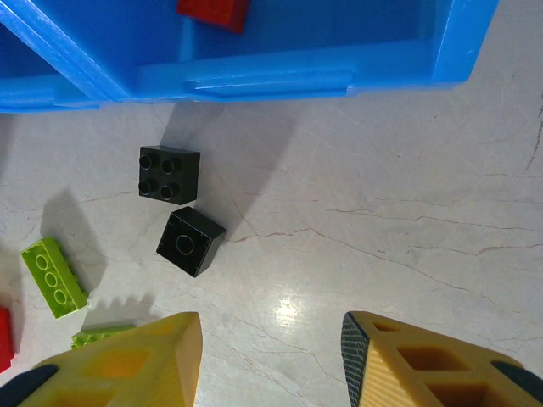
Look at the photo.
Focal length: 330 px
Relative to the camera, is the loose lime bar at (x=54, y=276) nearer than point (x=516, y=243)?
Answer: Nope.
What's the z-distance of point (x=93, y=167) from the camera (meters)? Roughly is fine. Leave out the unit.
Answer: 0.25
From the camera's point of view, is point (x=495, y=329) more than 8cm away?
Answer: Yep.
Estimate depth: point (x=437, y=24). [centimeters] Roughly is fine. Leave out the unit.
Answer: 11
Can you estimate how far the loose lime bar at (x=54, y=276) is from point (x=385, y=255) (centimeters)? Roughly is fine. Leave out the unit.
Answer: 25
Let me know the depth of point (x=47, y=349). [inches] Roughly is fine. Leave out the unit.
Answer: 12
